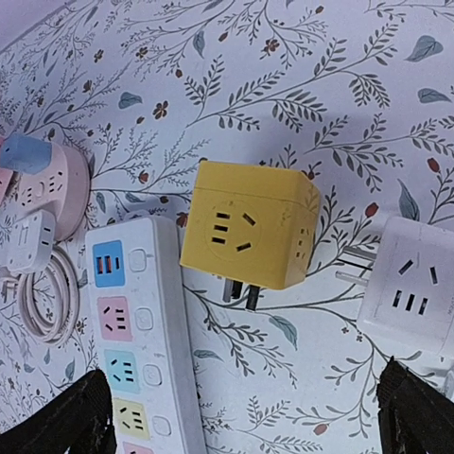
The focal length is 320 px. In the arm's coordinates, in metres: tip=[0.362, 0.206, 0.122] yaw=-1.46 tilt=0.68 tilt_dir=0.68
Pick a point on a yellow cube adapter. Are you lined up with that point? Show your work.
Yellow cube adapter: at (253, 217)
Where the gripper would land if lowered vertically: (315, 324)
Offset right in the image ≈ -0.017 m
Offset up in the image ≈ 0.063 m
Image right, in the arm's axes = (cos(yaw), sin(yaw)) = (cos(-1.46), sin(-1.46)) = (0.111, -0.994)
Image up, in the arm's axes = (-sin(yaw), cos(yaw)) = (0.994, 0.111)
Move = offset right × image right + offset up × image up = -0.017 × (0.111, -0.994) + 0.063 × (0.994, 0.111) = (0.061, 0.024) m
Target = tip + move = (0.362, 0.206) + (0.061, 0.024) = (0.423, 0.230) m
Distance to move = √(0.061² + 0.024²) = 0.066 m
Lined up (within 0.02 m)? 0.066 ≥ 0.02, so no
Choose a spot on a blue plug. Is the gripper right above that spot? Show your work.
Blue plug: at (26, 155)
Where the gripper would land if lowered vertically: (315, 324)
Offset right in the image ≈ -0.242 m
Offset up in the image ≈ 0.140 m
Image right, in the arm's axes = (cos(yaw), sin(yaw)) = (cos(-1.46), sin(-1.46)) = (0.111, -0.994)
Image up, in the arm's axes = (-sin(yaw), cos(yaw)) = (0.994, 0.111)
Move = offset right × image right + offset up × image up = -0.242 × (0.111, -0.994) + 0.140 × (0.994, 0.111) = (0.112, 0.256) m
Target = tip + move = (0.362, 0.206) + (0.112, 0.256) = (0.474, 0.462) m
Distance to move = √(0.112² + 0.256²) = 0.279 m
Lined up (within 0.02 m)? 0.279 ≥ 0.02, so no
